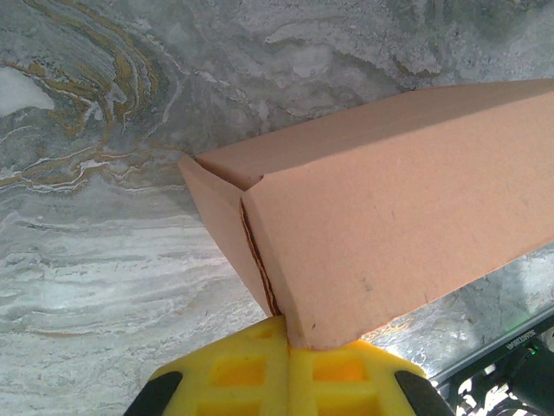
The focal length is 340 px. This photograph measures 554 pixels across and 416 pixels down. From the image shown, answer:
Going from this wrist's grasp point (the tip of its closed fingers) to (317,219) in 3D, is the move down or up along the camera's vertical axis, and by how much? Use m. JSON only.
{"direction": "up", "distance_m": 0.033}

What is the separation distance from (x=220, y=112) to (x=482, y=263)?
0.427 ft

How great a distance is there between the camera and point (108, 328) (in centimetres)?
17.6

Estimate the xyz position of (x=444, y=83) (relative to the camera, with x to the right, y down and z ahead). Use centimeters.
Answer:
(10.7, -8.2, 22.1)

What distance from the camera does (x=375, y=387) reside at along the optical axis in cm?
5.8

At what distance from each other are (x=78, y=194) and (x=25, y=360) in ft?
0.28

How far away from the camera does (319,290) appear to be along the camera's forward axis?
0.07 metres

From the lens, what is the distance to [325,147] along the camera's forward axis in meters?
0.09

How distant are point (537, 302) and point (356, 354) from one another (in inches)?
15.75

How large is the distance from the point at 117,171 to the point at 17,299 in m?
0.07

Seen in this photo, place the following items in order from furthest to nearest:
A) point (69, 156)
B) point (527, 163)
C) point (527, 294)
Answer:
1. point (527, 294)
2. point (69, 156)
3. point (527, 163)

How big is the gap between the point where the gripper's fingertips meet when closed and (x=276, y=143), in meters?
0.07

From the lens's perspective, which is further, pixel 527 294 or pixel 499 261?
pixel 527 294

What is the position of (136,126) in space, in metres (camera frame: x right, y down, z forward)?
(-0.066, -0.037, 0.154)

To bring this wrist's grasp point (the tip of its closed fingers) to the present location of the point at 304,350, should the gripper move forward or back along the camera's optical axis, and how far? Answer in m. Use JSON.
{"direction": "back", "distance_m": 0.023}

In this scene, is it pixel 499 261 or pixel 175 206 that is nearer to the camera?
pixel 499 261

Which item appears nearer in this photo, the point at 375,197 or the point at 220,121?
the point at 375,197

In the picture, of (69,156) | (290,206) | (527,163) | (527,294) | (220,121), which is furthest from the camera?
(527,294)

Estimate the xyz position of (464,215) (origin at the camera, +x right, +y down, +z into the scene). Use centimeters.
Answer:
(4.8, 0.2, 8.8)

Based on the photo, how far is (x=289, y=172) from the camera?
0.08 m

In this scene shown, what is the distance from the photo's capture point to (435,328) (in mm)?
298

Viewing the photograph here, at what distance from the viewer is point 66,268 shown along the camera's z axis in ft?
0.52

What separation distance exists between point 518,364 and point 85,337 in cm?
40.8

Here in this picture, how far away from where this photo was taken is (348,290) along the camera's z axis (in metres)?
0.08

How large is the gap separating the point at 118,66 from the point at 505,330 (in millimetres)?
414

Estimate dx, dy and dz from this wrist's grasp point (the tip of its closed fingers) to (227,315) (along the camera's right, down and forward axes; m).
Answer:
(-0.034, 0.029, 0.111)

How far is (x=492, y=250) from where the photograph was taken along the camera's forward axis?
0.09m
